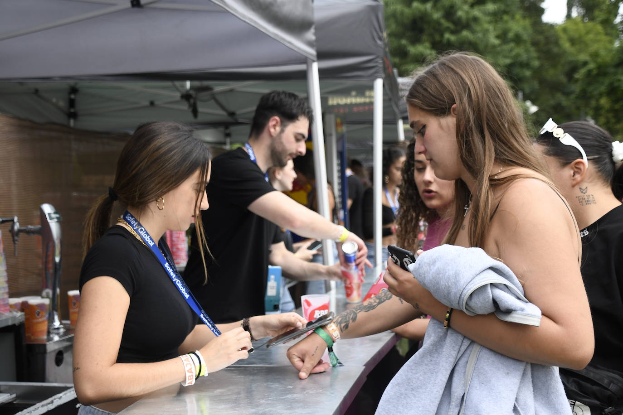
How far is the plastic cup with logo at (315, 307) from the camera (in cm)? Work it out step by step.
Endpoints: (301, 308), (329, 308)
Real size ≈ 12.3 cm
Size in the image = 329 − 301 = 28 px
Focal length ≈ 540 px
Depth = focal length × real size ÷ size in the image = 540 × 12.3 ÷ 28 = 237.2 cm
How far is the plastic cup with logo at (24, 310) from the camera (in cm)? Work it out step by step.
Endpoints: (26, 296), (26, 336)
Real size ≈ 23.5 cm
Size in the image = 336 − 296 = 40 px
Depth = focal length × real size ÷ size in the image = 540 × 23.5 ÷ 40 = 317.2 cm
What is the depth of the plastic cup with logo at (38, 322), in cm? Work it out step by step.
Endpoints: (37, 298), (37, 342)
Real size ≈ 25.5 cm
Size in the image = 342 − 298 = 44 px
Depth = focal length × real size ÷ size in the image = 540 × 25.5 ÷ 44 = 313.0 cm
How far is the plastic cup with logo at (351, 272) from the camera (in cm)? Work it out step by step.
Endpoints: (347, 241), (355, 303)
Real size ≈ 37.5 cm
Size in the image = √((355 − 347)² + (303 − 241)²) = 63 px
Depth = focal length × real size ÷ size in the image = 540 × 37.5 ÷ 63 = 321.4 cm
